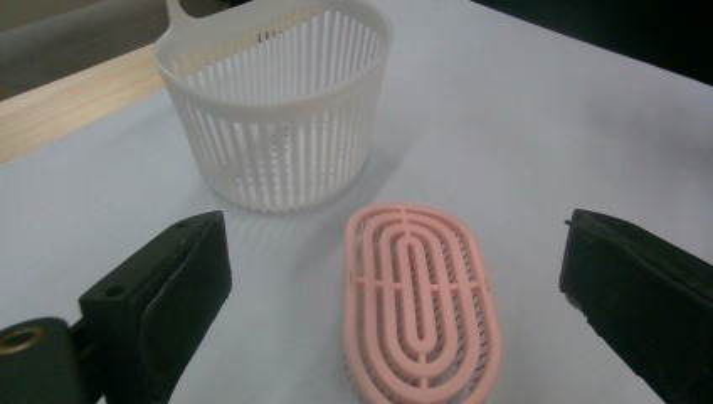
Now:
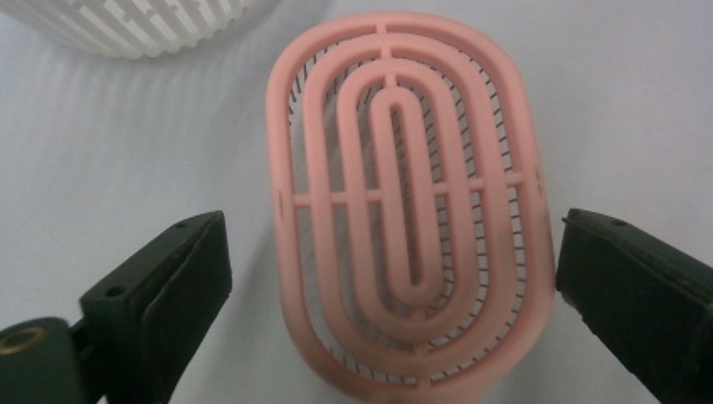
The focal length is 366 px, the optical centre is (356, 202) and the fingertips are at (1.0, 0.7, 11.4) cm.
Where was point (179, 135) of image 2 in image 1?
[276, 255]
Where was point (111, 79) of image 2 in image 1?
[244, 221]
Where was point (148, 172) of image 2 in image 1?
[254, 274]
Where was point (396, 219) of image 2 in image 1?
[409, 300]
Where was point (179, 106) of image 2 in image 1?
[279, 240]
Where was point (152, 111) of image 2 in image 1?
[263, 241]
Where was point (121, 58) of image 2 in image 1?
[254, 211]
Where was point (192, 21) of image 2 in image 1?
[293, 197]
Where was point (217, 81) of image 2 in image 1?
[304, 230]
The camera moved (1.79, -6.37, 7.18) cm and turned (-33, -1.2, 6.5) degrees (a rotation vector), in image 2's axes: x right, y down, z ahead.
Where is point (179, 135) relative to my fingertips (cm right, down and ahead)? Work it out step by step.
Same point in image 1: (276, 255)
Lens distortion: small
Corrected for the turn = (276, 255) rotated by (33, 1.2, -6.5) degrees = (272, 44)
Shift in x = 272 - 179 = 93 px
Pixels from centre = 272 - 356 = -84 px
Depth = (focal length * move right - pixels from centre * move ahead) / shift = (366 * 1.79 - (-84) * 7.18) / 93 = (655.14 - (-603.12)) / 93 = 1258.26 / 93 = 13.5 cm
Right of the camera = (x - centre x) * depth / focal length = (179 - 356) * 13.5 / 366 = -6.5 cm
Down from the camera = (y - centre y) * depth / focal length = (135 - 202) * 13.5 / 366 = -2.5 cm
From the fingertips = (right, down, depth) - fingertips = (-6.5, -2.5, 13.5) - (1.0, 0.7, 11.4) = (-7.5, -3.2, 2.1) cm
Between the fingers? no
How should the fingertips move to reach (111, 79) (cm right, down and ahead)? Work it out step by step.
Same point in image 1: (244, 221)
Lens distortion: small
Corrected for the turn = (244, 221) rotated by (33, 1.2, -6.5) degrees = (227, 7)
Shift in x = 227 - 111 = 116 px
Pixels from centre = 227 - 356 = -129 px
Depth = (focal length * move right - pixels from centre * move ahead) / shift = (366 * 1.79 - (-129) * 7.18) / 116 = (655.14 - (-926.22)) / 116 = 1581.36 / 116 = 13.6 cm
Right of the camera = (x - centre x) * depth / focal length = (111 - 356) * 13.6 / 366 = -9.1 cm
Down from the camera = (y - centre y) * depth / focal length = (79 - 202) * 13.6 / 366 = -4.6 cm
From the fingertips = (right, down, depth) - fingertips = (-9.1, -4.6, 13.6) - (1.0, 0.7, 11.4) = (-10.1, -5.3, 2.2) cm
Between the fingers? no
